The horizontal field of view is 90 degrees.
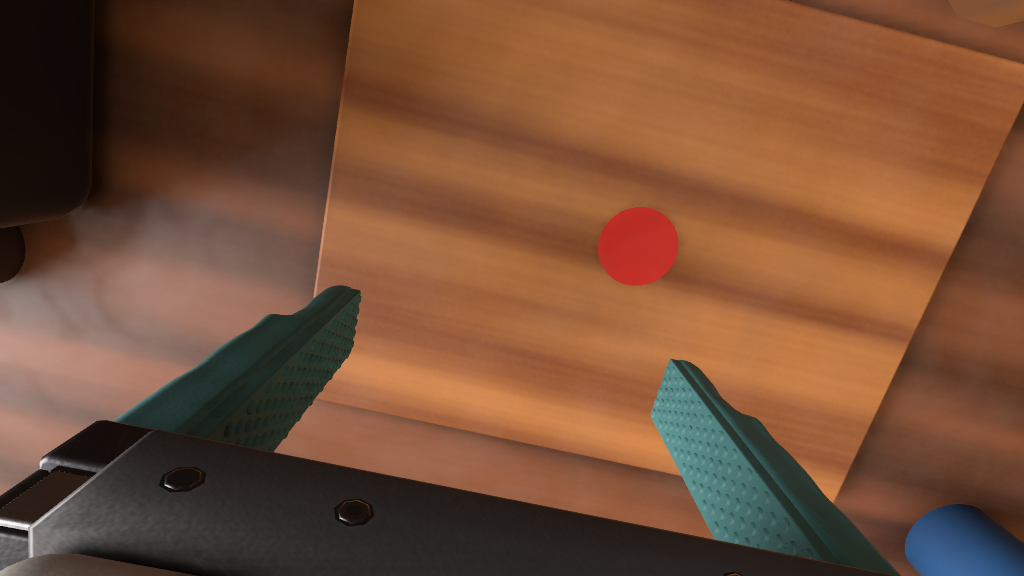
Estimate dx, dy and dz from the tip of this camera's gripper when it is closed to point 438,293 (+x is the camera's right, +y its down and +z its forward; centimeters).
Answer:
(-3.4, -2.1, 5.4)

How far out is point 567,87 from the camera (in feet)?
0.70

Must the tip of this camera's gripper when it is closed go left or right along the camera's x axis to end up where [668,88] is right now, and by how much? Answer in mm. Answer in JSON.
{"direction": "right", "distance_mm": 65}

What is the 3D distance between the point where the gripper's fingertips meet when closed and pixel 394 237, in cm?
8.5

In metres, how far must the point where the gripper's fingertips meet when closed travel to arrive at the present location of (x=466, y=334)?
0.06

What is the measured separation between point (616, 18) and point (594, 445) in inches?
7.67

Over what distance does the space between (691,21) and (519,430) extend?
0.20 meters

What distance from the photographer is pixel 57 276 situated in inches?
9.74

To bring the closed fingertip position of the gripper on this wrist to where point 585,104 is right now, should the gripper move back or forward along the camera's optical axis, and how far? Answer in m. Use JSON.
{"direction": "forward", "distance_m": 0.032}

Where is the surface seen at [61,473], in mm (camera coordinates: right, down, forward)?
(-63, 26, 72)

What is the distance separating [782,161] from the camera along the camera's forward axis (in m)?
0.22

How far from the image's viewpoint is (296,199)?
0.24m

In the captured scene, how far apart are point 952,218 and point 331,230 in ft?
0.91

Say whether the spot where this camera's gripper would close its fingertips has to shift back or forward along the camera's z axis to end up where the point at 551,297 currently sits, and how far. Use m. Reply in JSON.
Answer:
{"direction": "forward", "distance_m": 0.055}

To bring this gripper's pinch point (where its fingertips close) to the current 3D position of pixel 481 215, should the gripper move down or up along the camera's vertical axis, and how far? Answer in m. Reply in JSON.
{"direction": "up", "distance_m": 0.056}

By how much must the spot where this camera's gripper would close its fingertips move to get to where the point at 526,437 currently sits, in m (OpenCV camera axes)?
(0.008, 0.051, 0.074)

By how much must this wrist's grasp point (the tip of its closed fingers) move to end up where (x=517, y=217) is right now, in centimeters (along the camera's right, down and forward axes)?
(0.3, -5.5, 4.5)

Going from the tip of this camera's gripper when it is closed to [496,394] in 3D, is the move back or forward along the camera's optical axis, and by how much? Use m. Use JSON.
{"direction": "forward", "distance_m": 0.068}

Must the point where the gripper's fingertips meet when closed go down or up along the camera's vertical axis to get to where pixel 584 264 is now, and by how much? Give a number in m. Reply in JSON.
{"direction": "up", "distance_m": 0.035}

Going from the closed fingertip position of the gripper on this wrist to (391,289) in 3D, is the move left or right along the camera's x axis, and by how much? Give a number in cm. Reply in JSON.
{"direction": "left", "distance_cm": 5.5}
